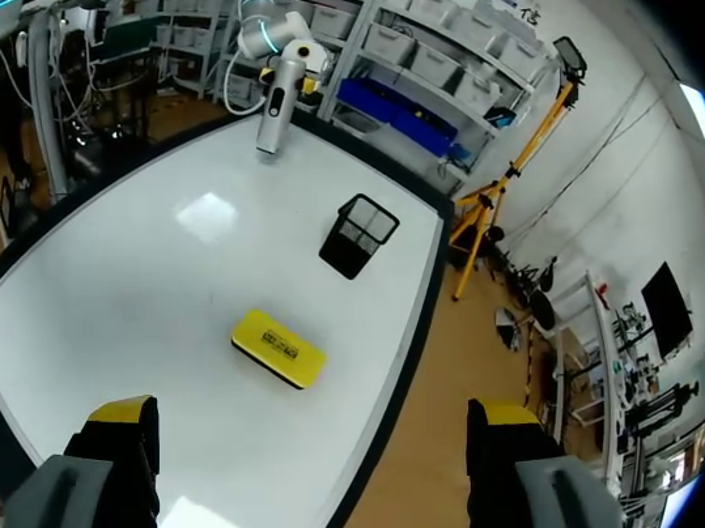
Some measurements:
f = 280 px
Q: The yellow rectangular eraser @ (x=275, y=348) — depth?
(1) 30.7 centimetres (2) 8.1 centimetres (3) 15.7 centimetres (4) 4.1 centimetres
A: 1
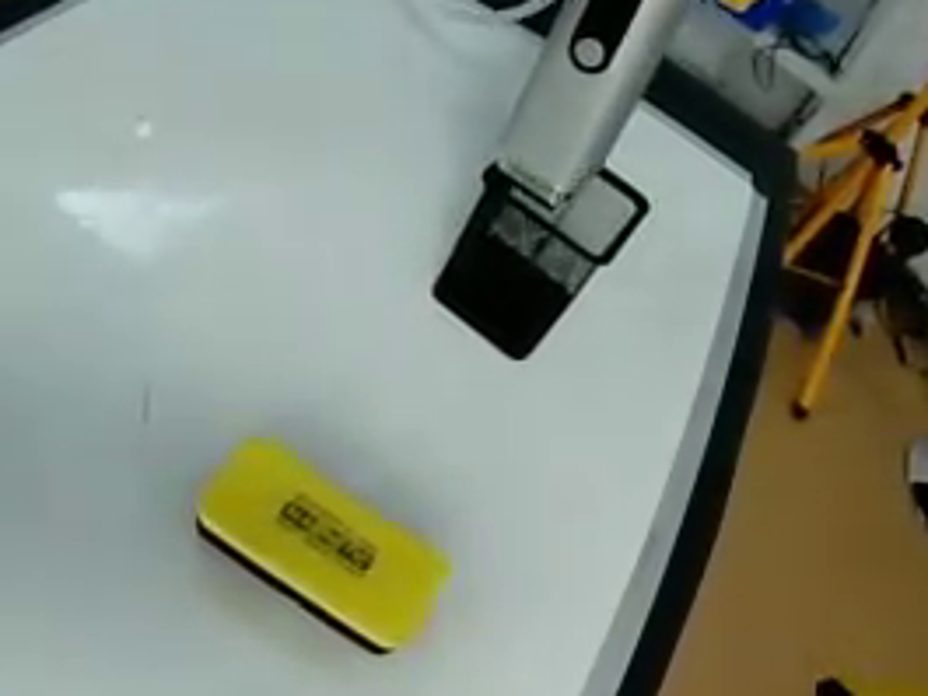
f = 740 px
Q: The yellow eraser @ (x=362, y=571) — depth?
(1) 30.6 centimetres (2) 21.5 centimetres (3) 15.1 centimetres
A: 1
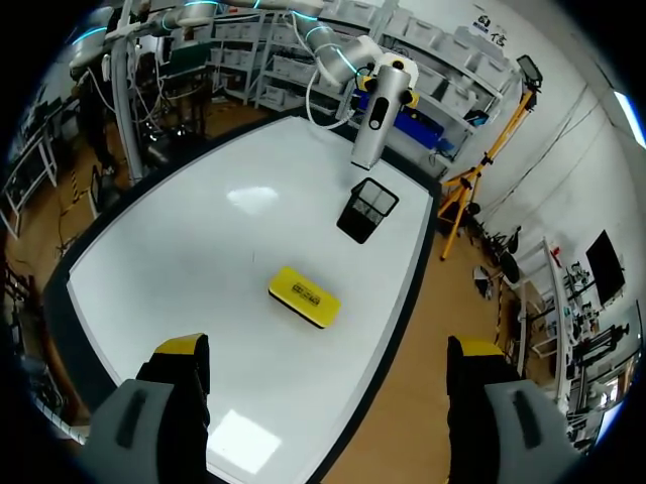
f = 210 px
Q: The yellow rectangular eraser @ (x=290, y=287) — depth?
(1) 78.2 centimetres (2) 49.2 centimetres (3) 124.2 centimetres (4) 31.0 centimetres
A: 4
